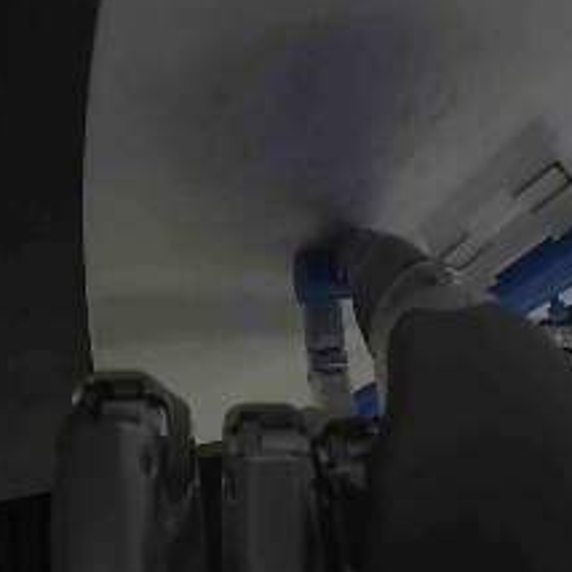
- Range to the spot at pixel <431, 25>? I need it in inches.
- About 2.8 inches
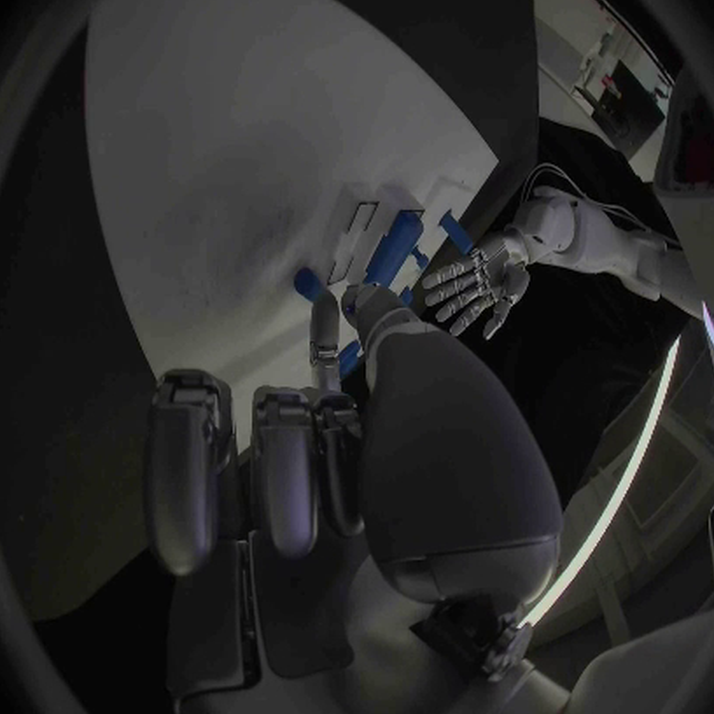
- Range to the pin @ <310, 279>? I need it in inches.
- About 5.7 inches
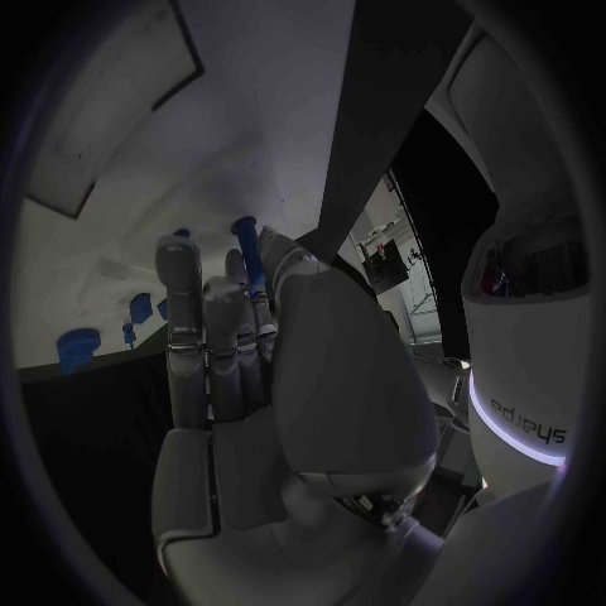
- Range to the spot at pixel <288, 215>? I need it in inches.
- About 6.5 inches
